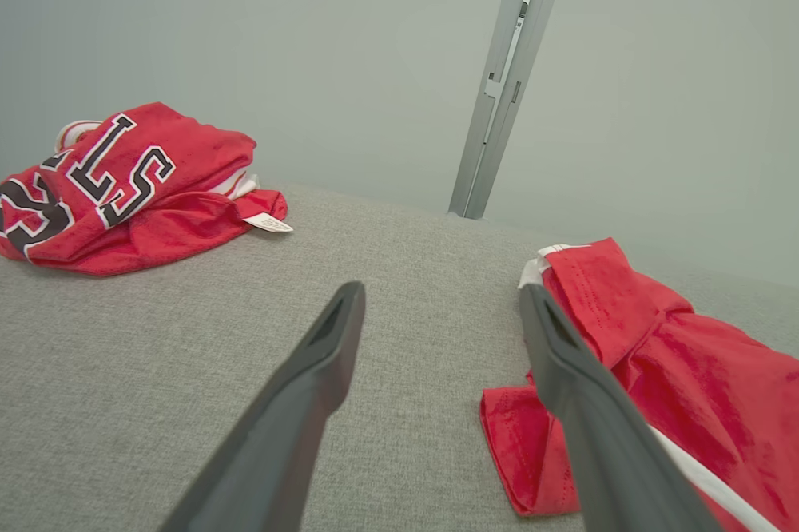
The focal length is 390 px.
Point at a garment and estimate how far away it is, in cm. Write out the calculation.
Position in the image: (141, 196)
Endpoints: (111, 116), (149, 267)
Apparent size = sqrt((149 - 111)**2 + (267 - 116)**2) = 156 px
Actual size ~ 11.0 cm
Depth = focal length * actual size / apparent size = 390 * 11.0 / 156 = 27.5 cm
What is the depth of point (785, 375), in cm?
25.3
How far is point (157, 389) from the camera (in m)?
0.199
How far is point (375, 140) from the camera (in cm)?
71.4
